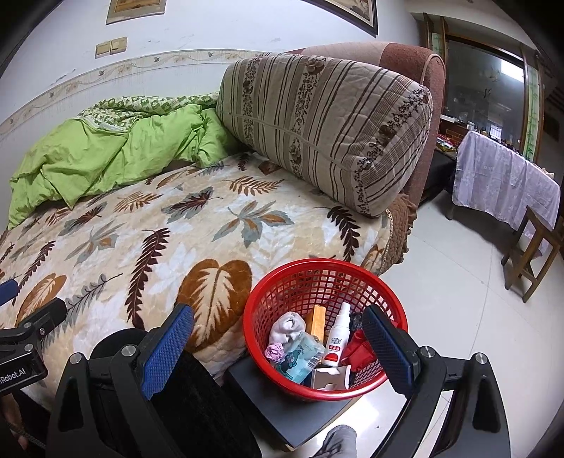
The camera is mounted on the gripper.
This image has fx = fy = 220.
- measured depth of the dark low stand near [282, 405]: 29.0 cm
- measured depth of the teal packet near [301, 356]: 25.4 cm
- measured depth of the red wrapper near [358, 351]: 24.8 cm
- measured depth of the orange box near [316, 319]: 32.5 cm
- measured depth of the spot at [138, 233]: 38.9 cm
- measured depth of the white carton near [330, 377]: 23.2 cm
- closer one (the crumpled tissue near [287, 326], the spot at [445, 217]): the crumpled tissue near [287, 326]
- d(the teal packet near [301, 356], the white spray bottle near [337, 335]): 6.3 cm
